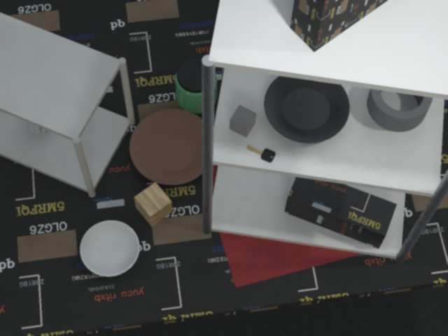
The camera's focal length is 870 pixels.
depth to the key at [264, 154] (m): 1.5
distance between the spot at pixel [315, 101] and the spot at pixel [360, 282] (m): 0.4
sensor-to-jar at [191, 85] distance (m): 1.8
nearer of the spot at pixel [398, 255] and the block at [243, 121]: block at [243, 121]
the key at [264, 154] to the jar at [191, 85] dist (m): 0.4
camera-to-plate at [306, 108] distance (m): 1.5
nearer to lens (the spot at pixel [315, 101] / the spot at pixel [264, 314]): spot at pixel [315, 101]
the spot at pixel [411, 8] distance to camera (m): 1.3
